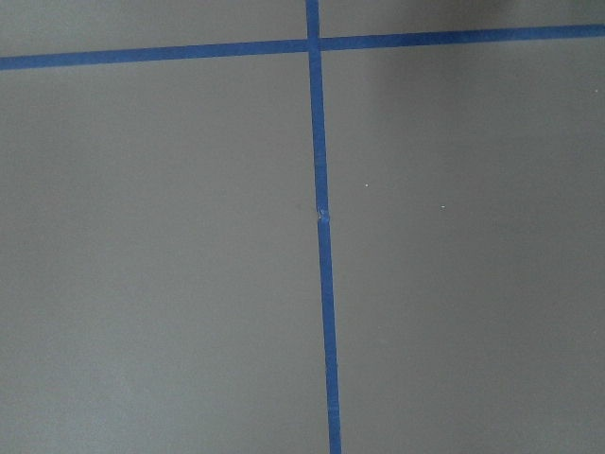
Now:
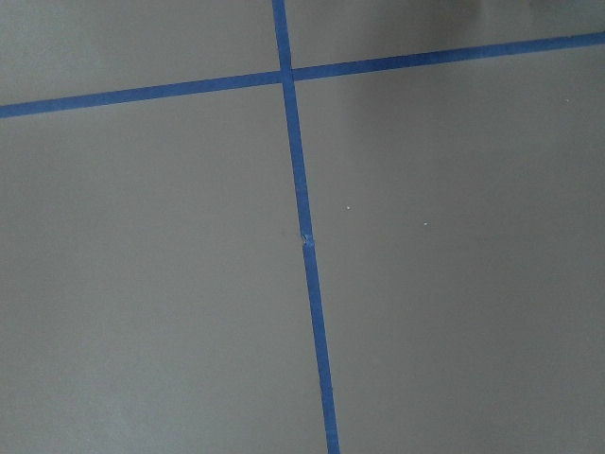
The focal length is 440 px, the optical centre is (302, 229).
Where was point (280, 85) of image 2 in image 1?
[306, 54]
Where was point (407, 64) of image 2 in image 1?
[438, 42]
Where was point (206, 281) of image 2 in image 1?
[217, 250]
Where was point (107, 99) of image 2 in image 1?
[126, 57]
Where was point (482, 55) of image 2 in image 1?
[514, 37]
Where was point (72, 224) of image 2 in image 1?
[84, 183]
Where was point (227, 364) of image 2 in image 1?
[233, 335]
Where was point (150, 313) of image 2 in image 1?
[159, 279]
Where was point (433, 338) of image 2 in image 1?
[442, 322]
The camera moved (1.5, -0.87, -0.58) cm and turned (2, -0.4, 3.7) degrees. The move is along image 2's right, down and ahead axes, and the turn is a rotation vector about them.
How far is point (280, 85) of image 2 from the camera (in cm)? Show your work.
In image 1: (306, 54)
Lens distortion: small
Without the rotation = (306, 54) rotated by (-2, 0.4, -3.7) degrees = (298, 72)
Disparity in x = 298 − 280 = 18 px
Pixels from centre = 298 − 302 = -4 px
Depth = (focal length × move right − pixels from centre × move ahead) ÷ disparity = (440 × 1.5 − (-4) × (-0.58)) ÷ 18 = (660 − 2.32) ÷ 18 = 657.68 ÷ 18 = 36.5 cm
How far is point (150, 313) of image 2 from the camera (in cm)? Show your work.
In image 1: (159, 279)
Lens distortion: small
Without the rotation = (159, 279) rotated by (-2, 0.4, -3.7) degrees = (166, 304)
Disparity in x = 166 − 150 = 16 px
Pixels from centre = 166 − 302 = -136 px
Depth = (focal length × move right − pixels from centre × move ahead) ÷ disparity = (440 × 1.5 − (-136) × (-0.58)) ÷ 16 = (660 − 78.88) ÷ 16 = 581.12 ÷ 16 = 36.3 cm
